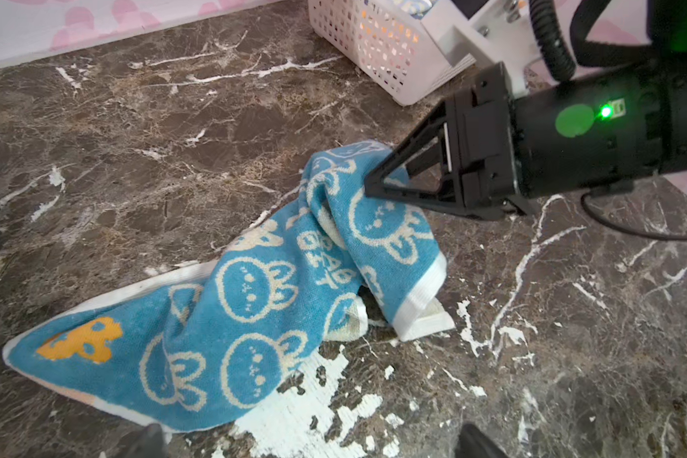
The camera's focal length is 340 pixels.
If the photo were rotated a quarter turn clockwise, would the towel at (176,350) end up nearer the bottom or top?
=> top
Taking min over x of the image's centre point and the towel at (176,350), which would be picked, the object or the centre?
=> the object
